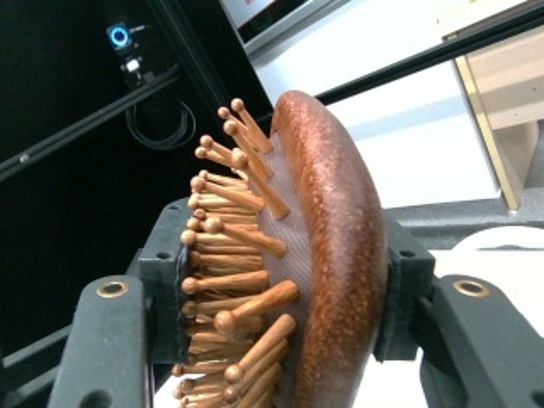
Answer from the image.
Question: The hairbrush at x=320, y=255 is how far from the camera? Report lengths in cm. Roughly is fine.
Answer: 7

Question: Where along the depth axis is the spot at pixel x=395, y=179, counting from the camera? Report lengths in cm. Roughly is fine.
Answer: 154

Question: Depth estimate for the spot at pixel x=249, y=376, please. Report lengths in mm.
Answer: 76

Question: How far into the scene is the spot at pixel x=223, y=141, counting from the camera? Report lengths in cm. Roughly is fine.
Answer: 148

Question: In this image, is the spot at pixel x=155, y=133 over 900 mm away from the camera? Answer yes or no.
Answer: yes

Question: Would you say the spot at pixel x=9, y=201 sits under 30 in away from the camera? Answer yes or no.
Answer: no

